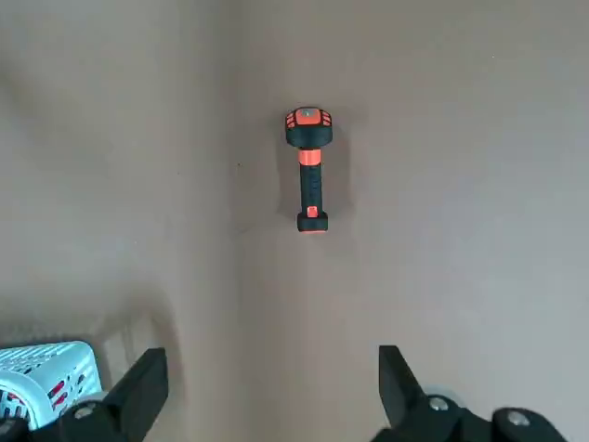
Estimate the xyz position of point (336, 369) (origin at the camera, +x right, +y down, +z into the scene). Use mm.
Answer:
(76, 267, 644)

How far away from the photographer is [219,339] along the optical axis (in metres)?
0.642

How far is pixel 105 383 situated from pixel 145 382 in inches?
26.09

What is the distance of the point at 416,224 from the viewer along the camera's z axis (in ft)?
1.984

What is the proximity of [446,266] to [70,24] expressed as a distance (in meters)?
0.737

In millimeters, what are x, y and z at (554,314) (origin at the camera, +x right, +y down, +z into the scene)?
(452, 162, 618)

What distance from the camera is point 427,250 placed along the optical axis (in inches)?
24.01

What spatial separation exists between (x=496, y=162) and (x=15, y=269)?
0.849 m

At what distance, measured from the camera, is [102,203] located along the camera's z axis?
0.615 metres

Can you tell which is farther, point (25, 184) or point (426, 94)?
point (25, 184)

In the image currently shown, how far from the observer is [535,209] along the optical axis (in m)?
0.595

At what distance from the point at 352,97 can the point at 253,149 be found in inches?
7.16

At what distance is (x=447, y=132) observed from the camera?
1.911 ft

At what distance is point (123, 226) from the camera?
620mm

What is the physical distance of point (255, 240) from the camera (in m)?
0.617

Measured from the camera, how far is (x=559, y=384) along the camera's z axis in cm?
63.5

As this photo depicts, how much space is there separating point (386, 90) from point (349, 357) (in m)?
0.460

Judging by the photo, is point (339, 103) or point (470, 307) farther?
point (470, 307)

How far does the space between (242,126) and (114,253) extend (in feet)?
1.028

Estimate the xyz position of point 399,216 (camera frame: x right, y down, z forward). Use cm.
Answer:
(17.7, -0.7, 60.4)

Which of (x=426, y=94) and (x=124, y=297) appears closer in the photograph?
(x=426, y=94)
